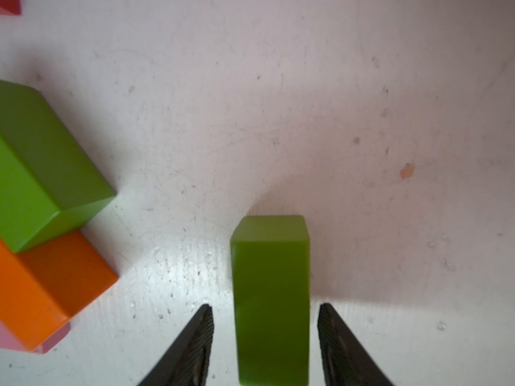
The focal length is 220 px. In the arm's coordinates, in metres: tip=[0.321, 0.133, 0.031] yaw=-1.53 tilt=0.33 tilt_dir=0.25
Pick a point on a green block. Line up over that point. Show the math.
Green block: at (270, 244)
Going straight down, the gripper lands at: (269, 316)
Gap right in the image ≈ 0.000 m
Gap up in the image ≈ 0.034 m
Image right, in the arm's axes = (cos(yaw), sin(yaw)) = (cos(-1.53), sin(-1.53)) = (0.041, -0.999)
Image up, in the arm's axes = (-sin(yaw), cos(yaw)) = (0.999, 0.041)
Move = gap right * image right + gap up * image up = 0.000 * (0.041, -0.999) + 0.034 * (0.999, 0.041) = (0.034, 0.001) m
New position = tip + move = (0.321, 0.133) + (0.034, 0.001) = (0.355, 0.134) m
Distance to move = sqrt(0.034^2 + 0.001^2) = 0.034 m
Lined up to begin with (within 0.02 m)? 0.034 >= 0.02, so no
